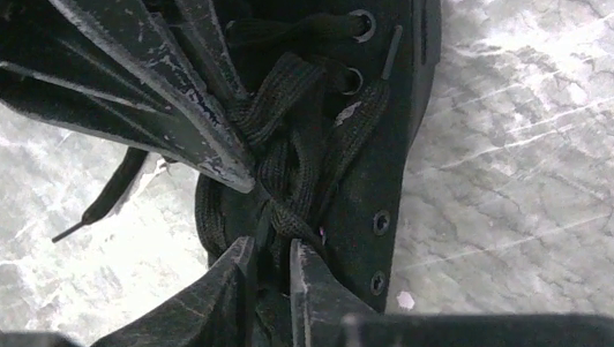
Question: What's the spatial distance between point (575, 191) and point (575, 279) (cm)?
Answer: Around 3 cm.

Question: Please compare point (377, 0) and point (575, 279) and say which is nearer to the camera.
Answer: Closer: point (377, 0)

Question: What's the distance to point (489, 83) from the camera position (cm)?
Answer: Its depth is about 18 cm.

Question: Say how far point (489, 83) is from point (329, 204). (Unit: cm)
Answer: ~7 cm

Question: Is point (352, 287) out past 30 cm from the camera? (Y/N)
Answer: N.

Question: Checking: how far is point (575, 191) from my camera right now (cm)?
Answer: Estimated at 17 cm.

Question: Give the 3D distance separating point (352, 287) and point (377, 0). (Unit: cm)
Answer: 9 cm or so.

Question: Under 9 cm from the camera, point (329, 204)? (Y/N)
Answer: N.

